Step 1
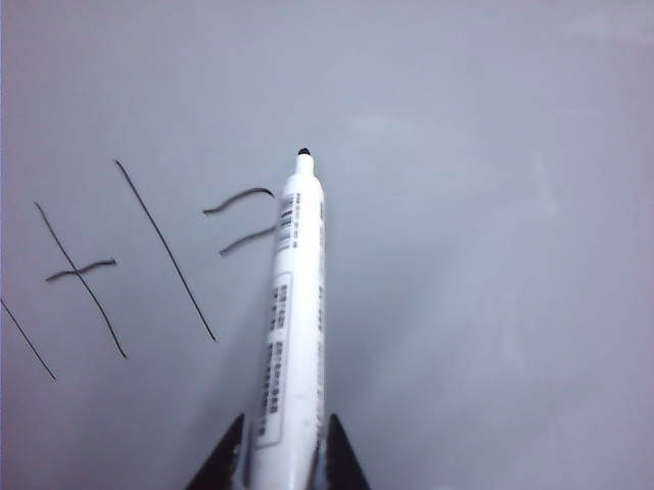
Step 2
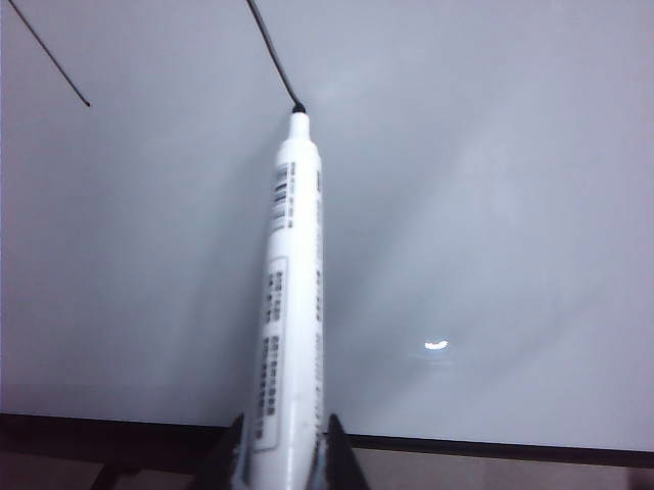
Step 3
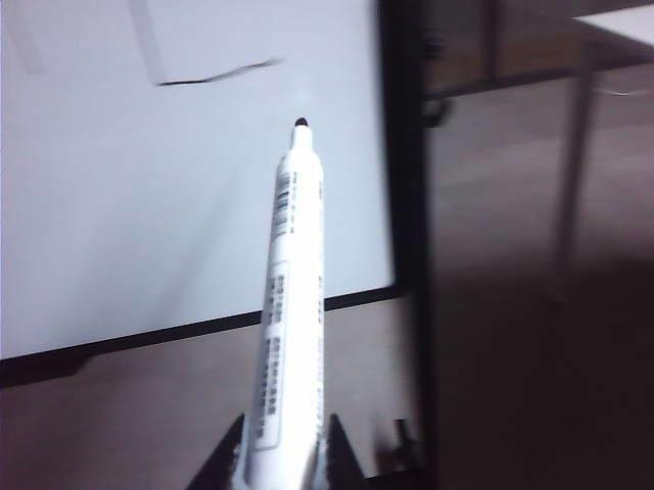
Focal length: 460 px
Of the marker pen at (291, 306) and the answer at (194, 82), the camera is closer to the marker pen.
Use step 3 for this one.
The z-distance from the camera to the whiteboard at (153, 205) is 40 centimetres.
